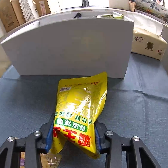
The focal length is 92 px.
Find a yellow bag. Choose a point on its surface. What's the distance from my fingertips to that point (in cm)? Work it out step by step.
Where the fingertips would meet: pixel (73, 117), depth ≈ 12.9 cm
Yellow bag: pixel (81, 108), depth ≈ 10.7 cm
Ahead = object depth − fingertip depth = 10.7 − 12.9 = -2.2 cm
Right of the fingertips ≈ 1.0 cm
Down from the fingertips ≈ -1.7 cm
Total distance = √(ahead² + right² + down²) = √((-2.2)² + 1.0² + (-1.7)²) = 3.0 cm
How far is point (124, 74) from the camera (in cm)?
16.0
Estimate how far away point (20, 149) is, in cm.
6.2
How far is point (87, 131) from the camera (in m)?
0.087
